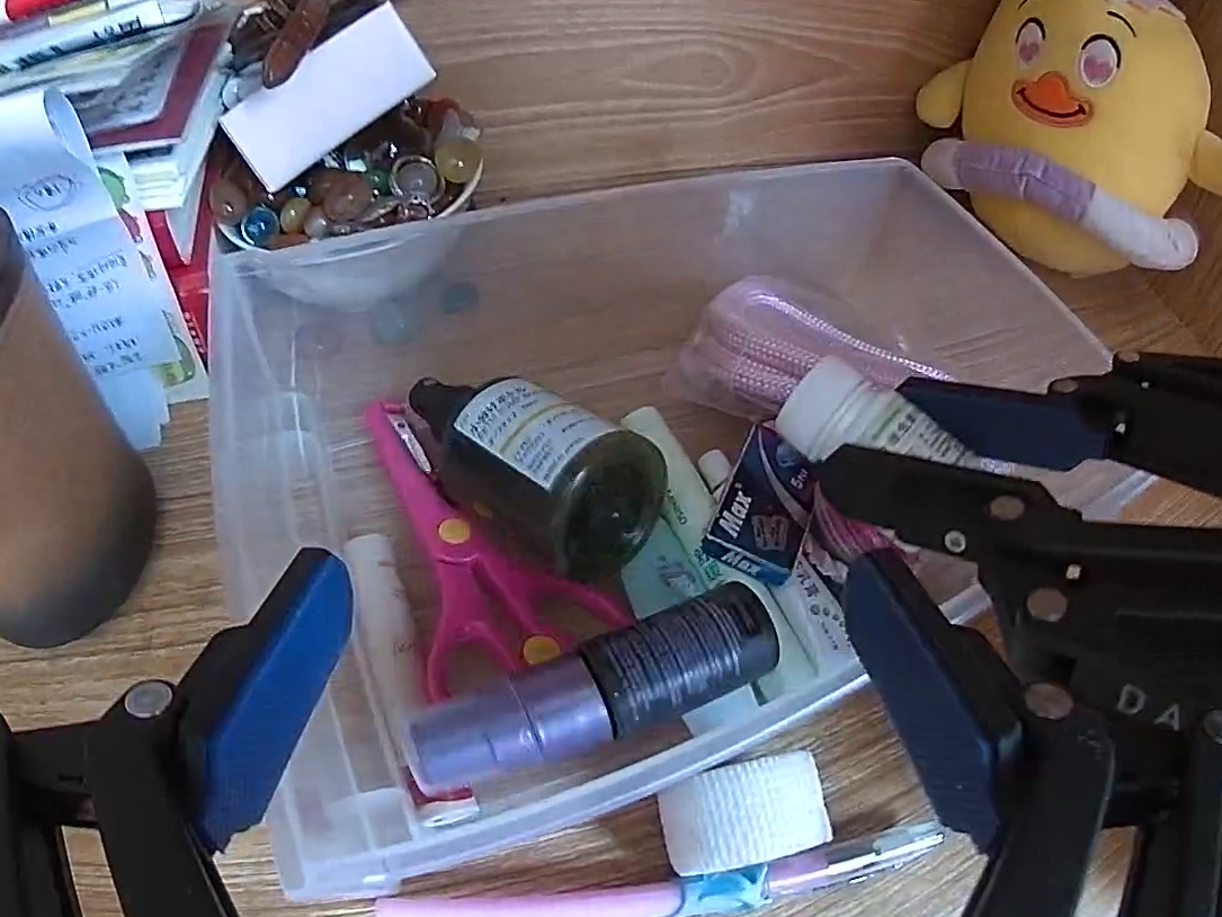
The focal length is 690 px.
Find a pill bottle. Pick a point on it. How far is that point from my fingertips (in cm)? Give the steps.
Where the fingertips would meet: pixel (597, 553), depth ≈ 13.1 cm
Pill bottle: pixel (563, 479), depth ≈ 16.2 cm
Ahead = object depth − fingertip depth = 16.2 − 13.1 = 3.1 cm
Right of the fingertips ≈ -0.8 cm
Down from the fingertips ≈ -1.0 cm
Distance = √(ahead² + right² + down²) = √(3.1² + (-0.8)² + (-1.0)²) = 3.4 cm
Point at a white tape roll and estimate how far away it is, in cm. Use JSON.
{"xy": [757, 809], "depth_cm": 12.8}
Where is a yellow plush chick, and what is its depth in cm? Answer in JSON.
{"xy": [1082, 97], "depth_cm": 26.4}
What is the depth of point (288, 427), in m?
0.204
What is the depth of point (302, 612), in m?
0.092
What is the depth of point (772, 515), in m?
0.191
